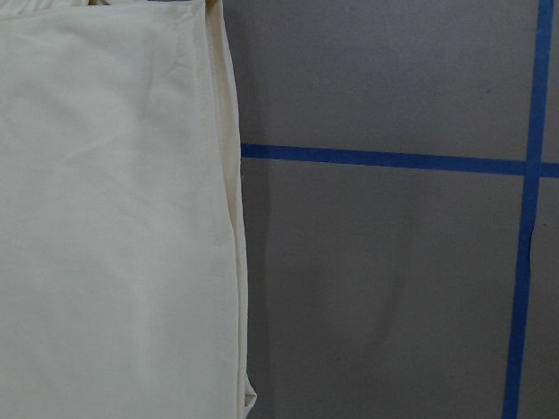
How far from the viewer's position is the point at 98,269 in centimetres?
31.2

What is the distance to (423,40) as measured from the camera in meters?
0.292

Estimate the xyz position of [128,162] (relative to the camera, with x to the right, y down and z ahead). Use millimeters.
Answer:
(-112, -35, 306)

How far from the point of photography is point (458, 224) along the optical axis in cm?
28.9

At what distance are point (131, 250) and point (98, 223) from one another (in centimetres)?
3.2

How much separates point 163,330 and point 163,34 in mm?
221

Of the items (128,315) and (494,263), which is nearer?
(494,263)

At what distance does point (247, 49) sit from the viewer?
30.5 centimetres

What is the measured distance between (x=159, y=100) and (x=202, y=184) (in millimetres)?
72

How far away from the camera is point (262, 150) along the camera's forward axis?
0.996 ft

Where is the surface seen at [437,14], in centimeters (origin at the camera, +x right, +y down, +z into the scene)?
(11.1, -13.7, 29.1)

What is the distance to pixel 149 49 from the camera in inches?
12.22

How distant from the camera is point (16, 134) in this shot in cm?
31.4

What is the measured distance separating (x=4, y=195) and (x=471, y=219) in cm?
34.4

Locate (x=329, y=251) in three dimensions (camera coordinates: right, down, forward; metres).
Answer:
(0.036, 0.030, 0.298)

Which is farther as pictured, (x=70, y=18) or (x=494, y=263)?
(x=70, y=18)

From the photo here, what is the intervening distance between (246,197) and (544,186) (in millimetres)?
206

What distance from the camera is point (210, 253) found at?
302 mm

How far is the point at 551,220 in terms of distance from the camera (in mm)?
283

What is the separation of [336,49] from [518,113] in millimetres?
133

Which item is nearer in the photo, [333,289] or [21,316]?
[333,289]
